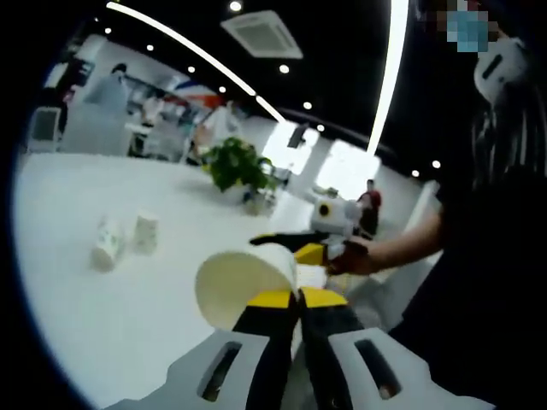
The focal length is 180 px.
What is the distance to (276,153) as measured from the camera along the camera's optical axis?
550.9cm

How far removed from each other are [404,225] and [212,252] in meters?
5.471

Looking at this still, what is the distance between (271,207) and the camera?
941 millimetres

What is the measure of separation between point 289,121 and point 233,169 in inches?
209.95

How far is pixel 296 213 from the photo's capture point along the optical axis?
1302 millimetres

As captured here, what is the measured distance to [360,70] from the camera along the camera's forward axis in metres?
2.183

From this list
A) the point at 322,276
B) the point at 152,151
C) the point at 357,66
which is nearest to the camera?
the point at 322,276

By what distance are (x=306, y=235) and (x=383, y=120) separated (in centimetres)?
369.7

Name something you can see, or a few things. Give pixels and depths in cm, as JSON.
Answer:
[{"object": "potted plant", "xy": [237, 165], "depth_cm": 73.4}, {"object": "white paper cup", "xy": [244, 284], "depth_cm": 9.7}]

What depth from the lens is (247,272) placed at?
97 mm

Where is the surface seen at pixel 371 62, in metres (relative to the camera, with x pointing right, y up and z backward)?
(1.178, 2.205, -1.866)

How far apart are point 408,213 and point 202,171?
17.473 ft

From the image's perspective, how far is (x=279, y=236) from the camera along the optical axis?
32.2cm

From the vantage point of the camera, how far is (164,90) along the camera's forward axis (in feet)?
10.233

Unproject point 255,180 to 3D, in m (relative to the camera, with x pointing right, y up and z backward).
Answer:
(-0.175, 0.136, -0.830)

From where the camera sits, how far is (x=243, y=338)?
0.057 m

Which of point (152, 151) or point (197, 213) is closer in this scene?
point (197, 213)

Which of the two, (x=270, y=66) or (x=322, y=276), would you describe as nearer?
(x=322, y=276)
